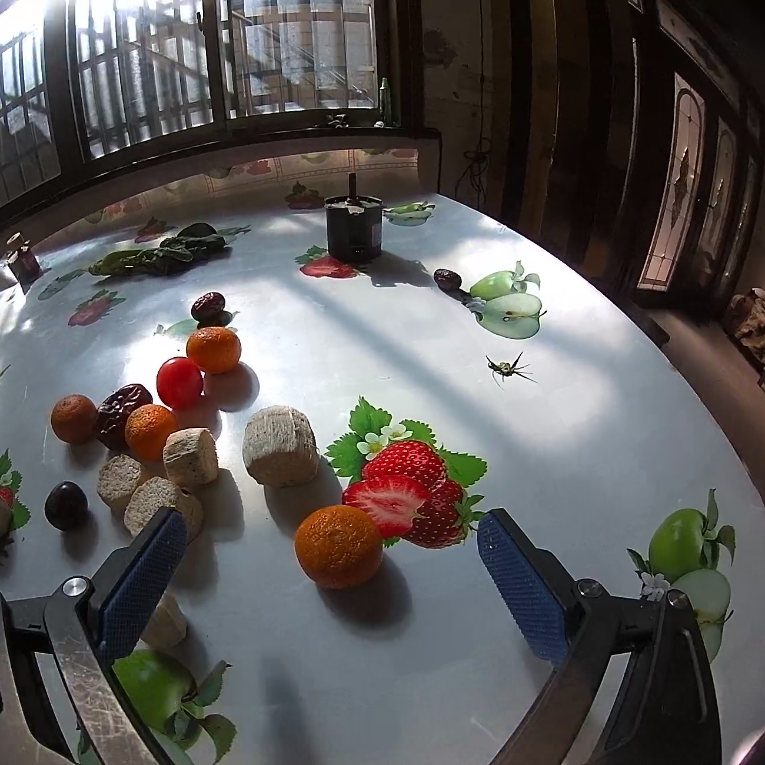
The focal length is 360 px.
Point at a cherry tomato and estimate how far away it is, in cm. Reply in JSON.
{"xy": [179, 383], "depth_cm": 19.3}
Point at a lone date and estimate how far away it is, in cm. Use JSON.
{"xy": [447, 278], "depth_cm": 28.5}
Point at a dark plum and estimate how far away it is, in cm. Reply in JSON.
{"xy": [66, 505], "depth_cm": 14.3}
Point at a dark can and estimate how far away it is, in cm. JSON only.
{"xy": [355, 230], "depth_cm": 31.9}
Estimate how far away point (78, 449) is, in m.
0.19
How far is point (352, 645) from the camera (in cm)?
11.5
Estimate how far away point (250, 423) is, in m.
0.17
